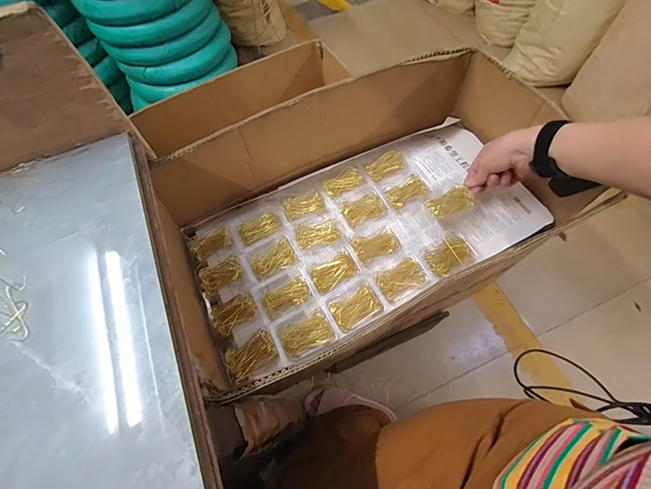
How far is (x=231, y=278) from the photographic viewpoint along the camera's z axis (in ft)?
1.757

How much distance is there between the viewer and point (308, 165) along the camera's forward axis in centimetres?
63.7

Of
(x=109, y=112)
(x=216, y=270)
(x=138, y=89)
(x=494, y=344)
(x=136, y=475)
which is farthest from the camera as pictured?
(x=138, y=89)

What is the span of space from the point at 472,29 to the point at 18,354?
8.001 feet

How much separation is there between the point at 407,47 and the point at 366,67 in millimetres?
257

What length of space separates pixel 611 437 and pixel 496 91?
1.664 ft

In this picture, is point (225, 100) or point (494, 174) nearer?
point (494, 174)

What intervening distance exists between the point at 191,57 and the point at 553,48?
159.8 centimetres

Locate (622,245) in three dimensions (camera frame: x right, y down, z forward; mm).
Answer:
(1005, 2, 1090)

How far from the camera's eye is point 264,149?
558 millimetres

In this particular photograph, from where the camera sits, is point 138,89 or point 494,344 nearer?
point 494,344

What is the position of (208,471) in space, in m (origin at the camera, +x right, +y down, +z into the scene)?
(-0.092, 0.177, 0.252)

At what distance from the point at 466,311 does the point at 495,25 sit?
1665 mm

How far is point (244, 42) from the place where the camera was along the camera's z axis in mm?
1738

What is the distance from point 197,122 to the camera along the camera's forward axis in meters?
0.916

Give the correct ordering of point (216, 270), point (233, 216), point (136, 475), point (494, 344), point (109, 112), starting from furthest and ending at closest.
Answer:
point (494, 344) > point (233, 216) > point (216, 270) > point (109, 112) > point (136, 475)

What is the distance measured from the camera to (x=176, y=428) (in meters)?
0.259

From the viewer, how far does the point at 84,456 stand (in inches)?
10.06

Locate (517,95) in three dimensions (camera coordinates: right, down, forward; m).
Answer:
(0.308, -0.238, 0.515)

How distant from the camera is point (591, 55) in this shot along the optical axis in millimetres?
1427

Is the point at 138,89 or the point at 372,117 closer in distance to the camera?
the point at 372,117

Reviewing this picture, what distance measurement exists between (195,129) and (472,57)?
0.724m

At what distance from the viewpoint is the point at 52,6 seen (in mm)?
1154
